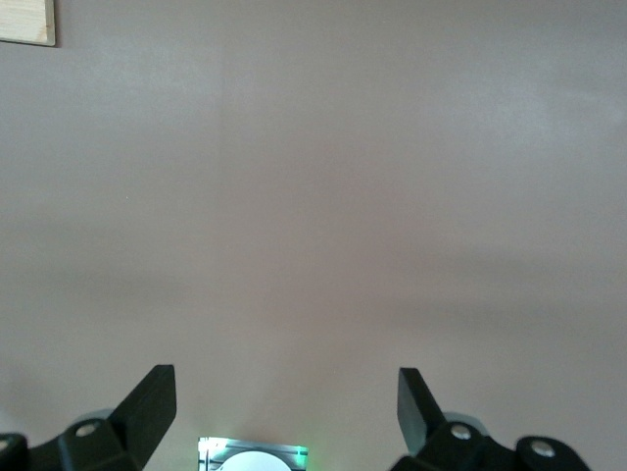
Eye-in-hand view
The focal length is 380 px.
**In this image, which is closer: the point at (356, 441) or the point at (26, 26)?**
the point at (26, 26)

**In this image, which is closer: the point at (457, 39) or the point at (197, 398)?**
the point at (457, 39)

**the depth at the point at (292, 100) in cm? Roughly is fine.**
~54 cm

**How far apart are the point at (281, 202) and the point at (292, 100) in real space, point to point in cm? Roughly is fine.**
~15 cm

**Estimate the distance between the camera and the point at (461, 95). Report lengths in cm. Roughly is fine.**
~53 cm

